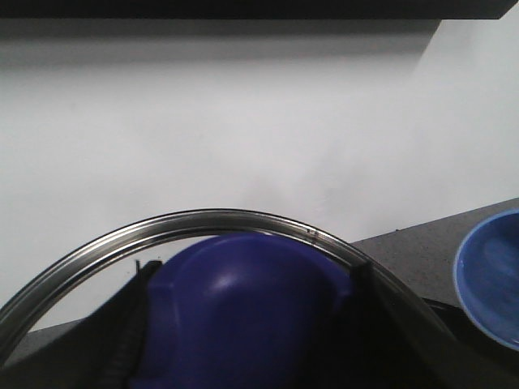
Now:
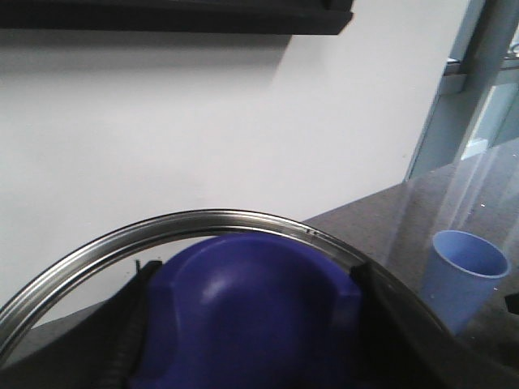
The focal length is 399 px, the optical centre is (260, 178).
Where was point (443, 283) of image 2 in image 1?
out of view
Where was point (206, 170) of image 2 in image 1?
[337, 161]
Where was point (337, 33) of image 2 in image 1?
[498, 17]
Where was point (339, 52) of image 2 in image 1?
[491, 39]
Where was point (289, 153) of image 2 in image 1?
[424, 148]
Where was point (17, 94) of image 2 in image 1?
[184, 82]
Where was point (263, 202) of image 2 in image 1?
[391, 198]
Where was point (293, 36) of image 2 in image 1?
[442, 22]
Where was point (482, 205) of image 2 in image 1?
out of view
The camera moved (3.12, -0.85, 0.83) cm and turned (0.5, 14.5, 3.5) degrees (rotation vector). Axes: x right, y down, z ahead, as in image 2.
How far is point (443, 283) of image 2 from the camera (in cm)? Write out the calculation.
Match in image 1: out of view, so can't triangulate
Estimated depth ~ 44.3 cm
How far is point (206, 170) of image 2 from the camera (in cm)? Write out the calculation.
Match in image 1: (337, 161)
Lens distortion: small
With the camera's turn undone = (337, 161) rotated by (-0.5, -14.5, -3.5) degrees = (234, 163)
Disparity in x = 234 - 206 = 28 px
Pixels from centre = 234 - 260 = -26 px
Depth = (focal length * move right - pixels from centre * move ahead) / disparity = (399 * 3.12 - (-26) * 0.83) / 28 = (1244.88 - (-21.58)) / 28 = 1266.46 / 28 = 45.2 cm
